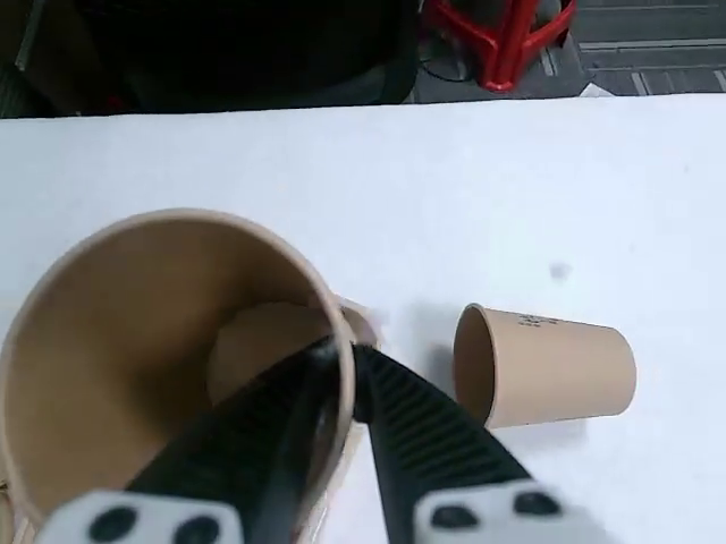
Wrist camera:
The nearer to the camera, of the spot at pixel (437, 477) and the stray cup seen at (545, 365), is the spot at pixel (437, 477).
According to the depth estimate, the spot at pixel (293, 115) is 0.407 m from the camera.
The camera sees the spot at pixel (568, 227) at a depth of 0.368 m.
